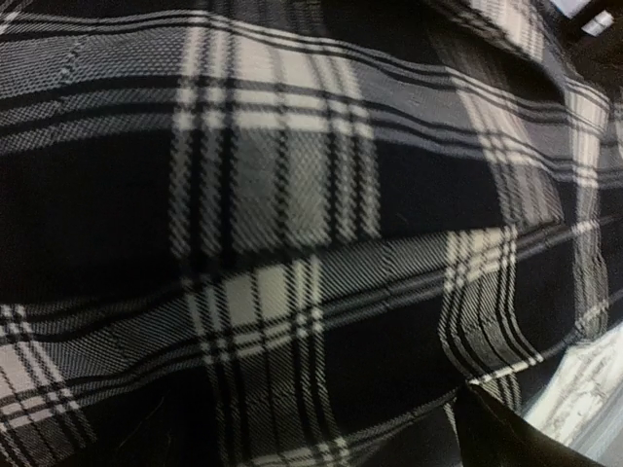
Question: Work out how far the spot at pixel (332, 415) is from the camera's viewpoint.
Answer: About 9.6 centimeters from the camera.

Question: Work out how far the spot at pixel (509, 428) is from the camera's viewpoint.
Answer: About 6.2 centimeters from the camera.

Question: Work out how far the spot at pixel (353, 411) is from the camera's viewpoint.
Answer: About 9.8 centimeters from the camera.

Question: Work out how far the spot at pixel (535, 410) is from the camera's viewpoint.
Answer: About 18.0 centimeters from the camera.

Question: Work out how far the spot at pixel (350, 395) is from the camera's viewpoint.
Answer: About 9.8 centimeters from the camera.

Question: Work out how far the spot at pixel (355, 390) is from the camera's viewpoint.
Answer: About 9.8 centimeters from the camera.

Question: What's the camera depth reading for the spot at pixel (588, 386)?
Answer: About 20.2 centimeters from the camera.

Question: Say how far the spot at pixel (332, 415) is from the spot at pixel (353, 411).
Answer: About 0.7 centimeters.

